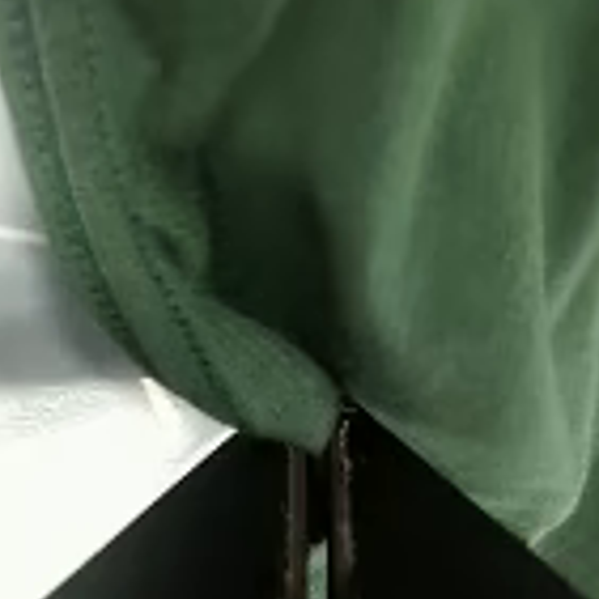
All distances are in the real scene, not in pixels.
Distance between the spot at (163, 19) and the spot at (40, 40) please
approx. 0.013 m
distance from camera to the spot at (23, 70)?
approx. 0.106 m
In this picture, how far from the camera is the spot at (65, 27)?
approx. 0.104 m
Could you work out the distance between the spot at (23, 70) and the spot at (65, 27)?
approx. 0.007 m
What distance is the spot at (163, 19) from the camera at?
approx. 0.108 m
